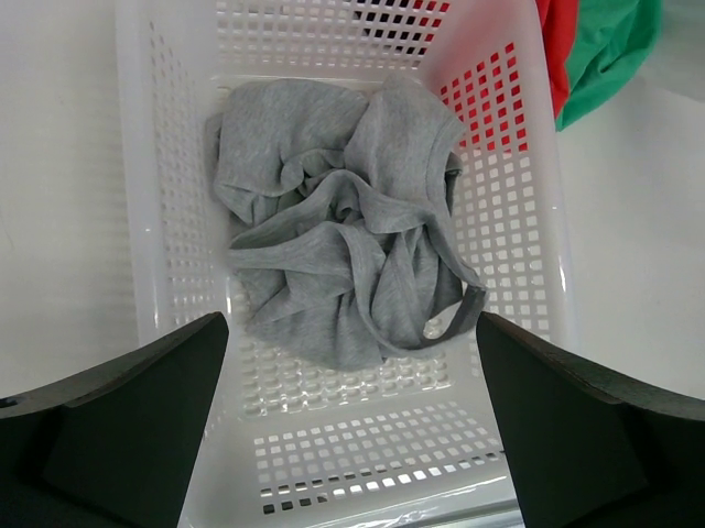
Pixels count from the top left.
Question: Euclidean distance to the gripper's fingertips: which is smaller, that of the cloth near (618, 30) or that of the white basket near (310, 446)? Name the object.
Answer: white basket

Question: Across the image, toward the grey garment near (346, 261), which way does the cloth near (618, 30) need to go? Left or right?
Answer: left

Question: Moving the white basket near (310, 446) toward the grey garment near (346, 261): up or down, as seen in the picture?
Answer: up

